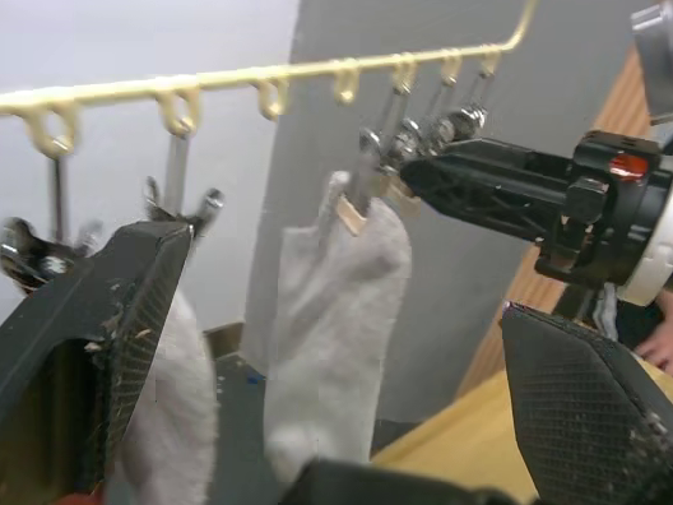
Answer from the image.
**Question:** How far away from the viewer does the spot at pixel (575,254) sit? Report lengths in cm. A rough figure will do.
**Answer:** 18 centimeters.

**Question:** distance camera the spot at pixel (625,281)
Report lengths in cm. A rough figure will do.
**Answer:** 18 centimeters.

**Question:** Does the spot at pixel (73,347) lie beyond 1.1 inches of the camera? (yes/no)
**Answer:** Yes.

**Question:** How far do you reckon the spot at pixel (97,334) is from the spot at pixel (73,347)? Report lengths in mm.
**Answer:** 3 millimeters.

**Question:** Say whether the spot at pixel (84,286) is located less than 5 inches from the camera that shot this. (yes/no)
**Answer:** Yes.

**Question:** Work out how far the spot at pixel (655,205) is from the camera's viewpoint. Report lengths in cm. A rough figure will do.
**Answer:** 17 centimeters.

